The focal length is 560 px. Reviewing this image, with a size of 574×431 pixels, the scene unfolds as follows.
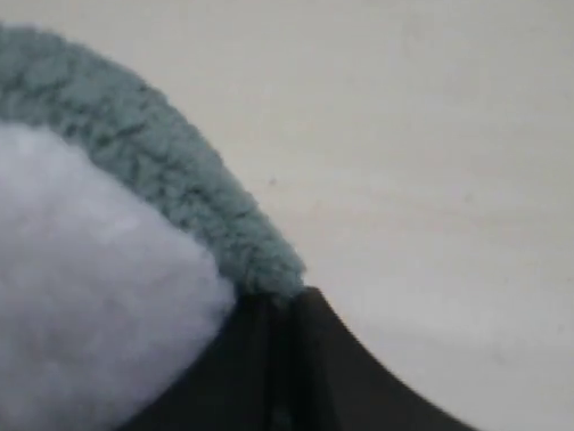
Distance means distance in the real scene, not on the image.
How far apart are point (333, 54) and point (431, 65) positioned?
5.3cm

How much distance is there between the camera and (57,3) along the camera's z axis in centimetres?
27.5

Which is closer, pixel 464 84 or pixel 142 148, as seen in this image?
pixel 142 148

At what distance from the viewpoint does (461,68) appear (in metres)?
0.302

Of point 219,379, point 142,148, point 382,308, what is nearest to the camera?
point 219,379

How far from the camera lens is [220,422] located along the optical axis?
68 mm

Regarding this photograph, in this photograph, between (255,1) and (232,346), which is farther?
(255,1)

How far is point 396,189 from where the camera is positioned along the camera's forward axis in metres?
0.278

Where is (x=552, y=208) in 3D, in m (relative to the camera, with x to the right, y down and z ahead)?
(0.132, -0.004, 0.288)

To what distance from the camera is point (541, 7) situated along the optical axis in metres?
0.321

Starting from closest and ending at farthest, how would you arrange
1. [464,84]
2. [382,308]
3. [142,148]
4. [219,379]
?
[219,379], [142,148], [382,308], [464,84]

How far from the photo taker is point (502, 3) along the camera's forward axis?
1.043 feet

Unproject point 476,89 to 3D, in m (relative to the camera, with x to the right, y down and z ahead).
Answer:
(0.099, -0.066, 0.300)

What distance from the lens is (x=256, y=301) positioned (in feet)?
0.358

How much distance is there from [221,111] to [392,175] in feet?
0.295

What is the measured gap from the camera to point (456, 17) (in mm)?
310

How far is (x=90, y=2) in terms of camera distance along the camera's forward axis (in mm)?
278

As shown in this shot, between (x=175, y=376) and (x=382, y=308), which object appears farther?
(x=382, y=308)

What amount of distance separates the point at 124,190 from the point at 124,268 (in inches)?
0.65

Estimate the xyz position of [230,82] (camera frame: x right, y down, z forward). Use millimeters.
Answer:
(-28, -67, 279)

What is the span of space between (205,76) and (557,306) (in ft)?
0.661

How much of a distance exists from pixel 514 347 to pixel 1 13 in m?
0.291

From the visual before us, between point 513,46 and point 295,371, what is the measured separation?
0.266 m
